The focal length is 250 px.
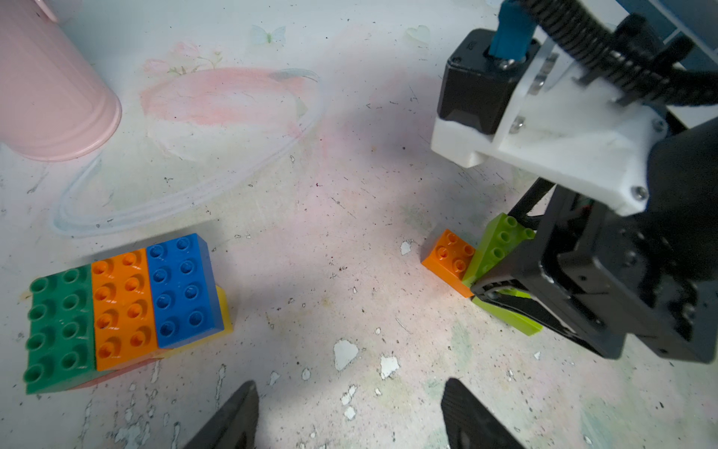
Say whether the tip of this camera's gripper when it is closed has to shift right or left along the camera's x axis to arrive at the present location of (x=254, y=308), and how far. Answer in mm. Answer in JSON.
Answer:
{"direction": "left", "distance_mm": 76}

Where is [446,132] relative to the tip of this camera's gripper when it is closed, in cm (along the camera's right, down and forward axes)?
(4.5, -9.8, 2.4)

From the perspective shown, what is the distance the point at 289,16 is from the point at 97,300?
35.0 cm

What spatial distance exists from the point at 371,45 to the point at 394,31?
1.74 inches

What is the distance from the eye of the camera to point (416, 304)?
0.698 feet

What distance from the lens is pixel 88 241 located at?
20.3cm

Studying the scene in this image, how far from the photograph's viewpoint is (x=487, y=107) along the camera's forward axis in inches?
4.17

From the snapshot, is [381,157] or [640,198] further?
[381,157]

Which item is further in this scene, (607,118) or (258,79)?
(258,79)

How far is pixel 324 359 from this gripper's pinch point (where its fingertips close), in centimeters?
10.4

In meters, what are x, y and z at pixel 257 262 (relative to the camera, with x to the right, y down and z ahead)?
(-0.078, 0.018, 0.211)

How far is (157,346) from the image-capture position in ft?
0.493

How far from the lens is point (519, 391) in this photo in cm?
19.9

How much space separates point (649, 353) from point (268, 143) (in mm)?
393

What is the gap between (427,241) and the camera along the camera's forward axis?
0.233 m

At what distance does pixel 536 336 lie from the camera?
21.5 cm

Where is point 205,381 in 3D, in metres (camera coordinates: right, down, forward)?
(-0.103, 0.094, 0.179)

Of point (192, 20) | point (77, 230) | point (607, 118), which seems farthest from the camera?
point (192, 20)

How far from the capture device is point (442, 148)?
12.6 centimetres

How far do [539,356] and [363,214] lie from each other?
18.6 centimetres

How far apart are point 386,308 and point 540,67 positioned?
167 millimetres

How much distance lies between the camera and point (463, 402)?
3.07 inches

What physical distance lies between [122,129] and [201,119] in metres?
0.069

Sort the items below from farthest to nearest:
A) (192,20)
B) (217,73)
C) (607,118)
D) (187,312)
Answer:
(192,20) > (217,73) > (187,312) > (607,118)

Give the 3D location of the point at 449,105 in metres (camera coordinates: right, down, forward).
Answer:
(0.045, -0.057, 0.114)

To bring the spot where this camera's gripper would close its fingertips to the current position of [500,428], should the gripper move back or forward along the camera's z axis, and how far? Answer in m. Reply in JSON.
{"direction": "back", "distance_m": 0.026}

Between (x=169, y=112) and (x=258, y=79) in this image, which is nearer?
(x=169, y=112)
